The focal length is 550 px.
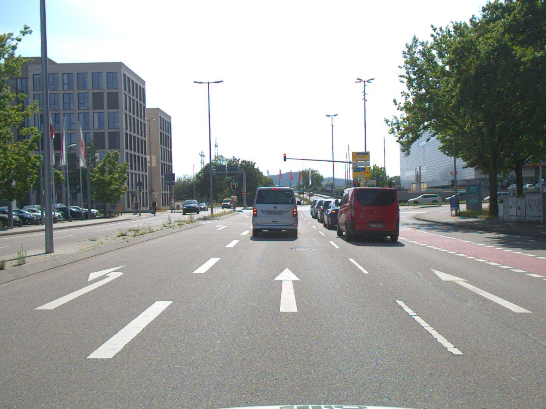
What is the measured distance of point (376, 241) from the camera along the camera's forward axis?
65.2 feet

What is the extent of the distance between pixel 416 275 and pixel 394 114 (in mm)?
32083

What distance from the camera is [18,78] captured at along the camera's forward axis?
2922 centimetres

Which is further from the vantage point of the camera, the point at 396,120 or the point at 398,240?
the point at 396,120

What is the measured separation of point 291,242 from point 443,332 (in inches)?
523

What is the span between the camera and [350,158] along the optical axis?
61.6 meters

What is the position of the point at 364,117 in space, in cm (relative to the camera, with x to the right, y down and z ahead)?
(1057, -967, 6335)

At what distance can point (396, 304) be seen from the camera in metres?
7.96

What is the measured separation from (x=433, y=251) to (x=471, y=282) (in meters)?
6.17

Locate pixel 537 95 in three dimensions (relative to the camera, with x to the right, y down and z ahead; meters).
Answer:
(11.03, -4.35, 22.55)

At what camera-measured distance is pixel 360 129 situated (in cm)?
6099

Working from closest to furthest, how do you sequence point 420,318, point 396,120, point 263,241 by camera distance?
point 420,318 → point 263,241 → point 396,120

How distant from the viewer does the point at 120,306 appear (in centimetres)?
779

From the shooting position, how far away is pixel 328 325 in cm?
673

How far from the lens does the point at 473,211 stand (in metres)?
42.9

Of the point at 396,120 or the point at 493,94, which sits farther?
the point at 396,120

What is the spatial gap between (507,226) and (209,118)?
2430 cm

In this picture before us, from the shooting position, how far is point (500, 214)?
111ft

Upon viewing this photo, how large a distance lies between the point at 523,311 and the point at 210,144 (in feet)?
123

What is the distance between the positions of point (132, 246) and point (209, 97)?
2799 cm

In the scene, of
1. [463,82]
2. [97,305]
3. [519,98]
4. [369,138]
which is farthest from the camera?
[369,138]

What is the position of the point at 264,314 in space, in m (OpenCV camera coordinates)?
(-0.11, 1.40, 7.38)

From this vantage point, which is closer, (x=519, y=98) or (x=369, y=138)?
(x=519, y=98)
